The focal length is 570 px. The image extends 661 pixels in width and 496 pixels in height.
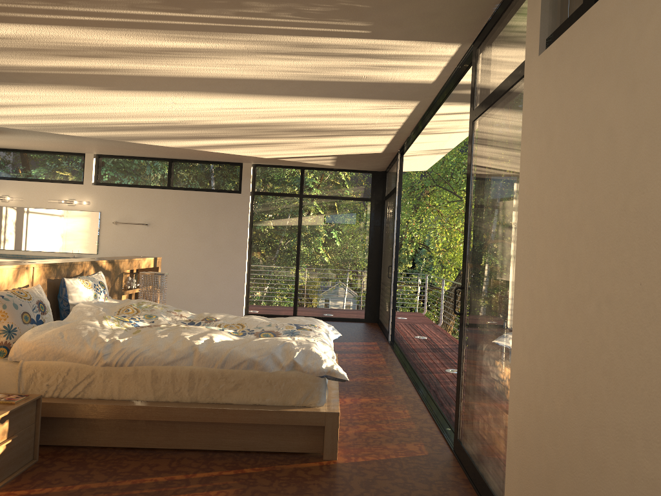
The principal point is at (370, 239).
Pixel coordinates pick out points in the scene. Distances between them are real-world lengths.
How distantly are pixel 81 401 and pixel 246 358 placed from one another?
0.92m

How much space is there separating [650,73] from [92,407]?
3.10 meters

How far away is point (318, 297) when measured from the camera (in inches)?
366

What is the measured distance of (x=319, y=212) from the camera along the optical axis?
931cm

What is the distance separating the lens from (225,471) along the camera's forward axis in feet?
9.75

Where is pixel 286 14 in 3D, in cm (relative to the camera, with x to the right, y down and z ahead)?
(-40, -109, 277)

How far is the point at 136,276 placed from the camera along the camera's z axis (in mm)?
6068

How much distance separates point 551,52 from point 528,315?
0.98 metres

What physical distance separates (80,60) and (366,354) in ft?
14.4

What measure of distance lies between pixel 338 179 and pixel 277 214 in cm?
113

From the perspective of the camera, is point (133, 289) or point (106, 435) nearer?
point (106, 435)

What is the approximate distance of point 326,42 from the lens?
10.5 ft

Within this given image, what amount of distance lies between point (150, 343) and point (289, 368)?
83cm

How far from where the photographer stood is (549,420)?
1.92 metres

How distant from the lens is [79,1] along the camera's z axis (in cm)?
242

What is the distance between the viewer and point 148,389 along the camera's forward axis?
3227mm

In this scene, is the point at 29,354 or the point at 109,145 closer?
the point at 29,354

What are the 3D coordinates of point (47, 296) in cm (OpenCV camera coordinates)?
(-231, 41, 408)

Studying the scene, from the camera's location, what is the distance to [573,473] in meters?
1.72

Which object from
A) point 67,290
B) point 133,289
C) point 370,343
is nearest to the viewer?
point 67,290

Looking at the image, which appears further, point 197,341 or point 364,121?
point 364,121

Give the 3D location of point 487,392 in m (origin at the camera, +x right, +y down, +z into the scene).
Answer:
(0.57, 0.75, 2.79)

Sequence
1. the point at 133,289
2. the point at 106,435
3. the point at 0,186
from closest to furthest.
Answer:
the point at 106,435 < the point at 133,289 < the point at 0,186
